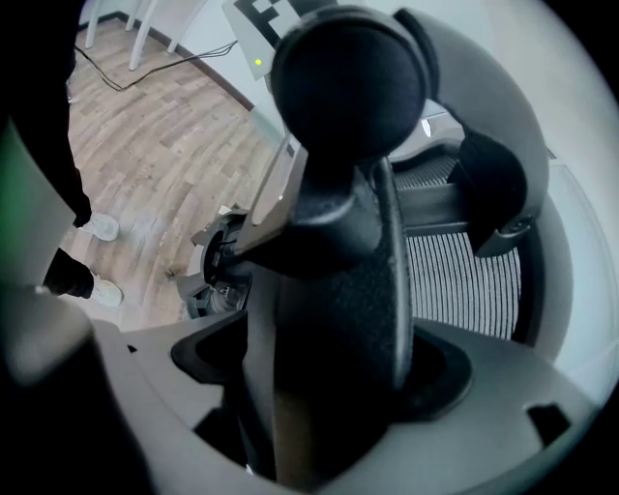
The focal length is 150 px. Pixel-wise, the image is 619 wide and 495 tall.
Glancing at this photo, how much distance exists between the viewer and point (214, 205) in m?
0.863

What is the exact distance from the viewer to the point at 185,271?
70.4 centimetres

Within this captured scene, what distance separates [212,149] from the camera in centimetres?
83.2

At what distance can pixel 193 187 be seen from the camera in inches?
29.67

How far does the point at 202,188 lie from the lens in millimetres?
799

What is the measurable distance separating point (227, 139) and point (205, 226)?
0.732m

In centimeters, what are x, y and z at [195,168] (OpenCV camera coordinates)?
(-76.1, -51.1, 75.4)

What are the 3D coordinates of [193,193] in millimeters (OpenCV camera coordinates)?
(-743, -330, 756)

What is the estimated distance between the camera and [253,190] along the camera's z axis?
43.65 inches

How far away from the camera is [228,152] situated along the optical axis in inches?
36.73

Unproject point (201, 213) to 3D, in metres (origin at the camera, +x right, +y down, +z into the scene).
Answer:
(-0.697, -0.208, 0.797)

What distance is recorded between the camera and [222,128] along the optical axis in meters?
0.877

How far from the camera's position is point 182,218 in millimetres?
703
